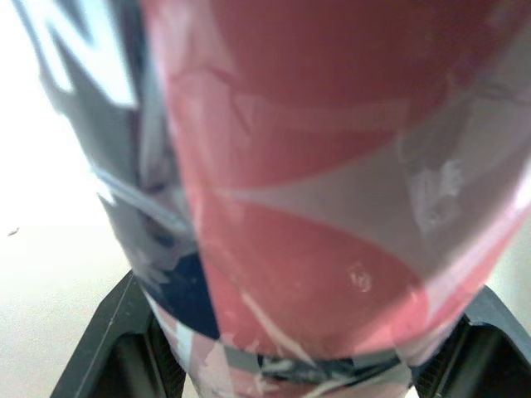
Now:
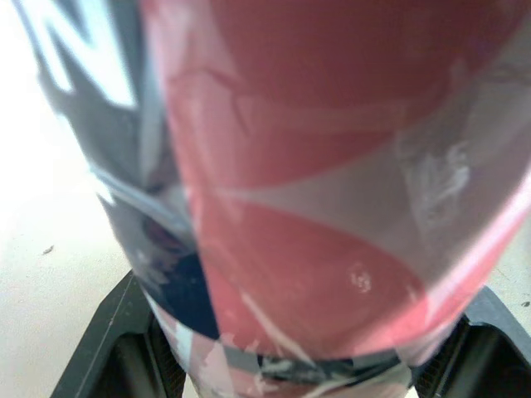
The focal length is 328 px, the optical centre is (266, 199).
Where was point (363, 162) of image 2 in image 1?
moved
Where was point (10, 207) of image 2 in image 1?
out of view
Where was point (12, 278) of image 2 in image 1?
out of view
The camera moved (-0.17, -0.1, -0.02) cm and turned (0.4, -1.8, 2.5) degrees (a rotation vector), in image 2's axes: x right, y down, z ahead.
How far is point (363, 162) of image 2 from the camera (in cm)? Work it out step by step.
In image 1: it moved, so can't triangulate
Depth ≈ 4.4 cm
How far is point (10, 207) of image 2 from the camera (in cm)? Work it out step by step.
In image 1: out of view, so can't triangulate
Depth ≈ 13.9 cm
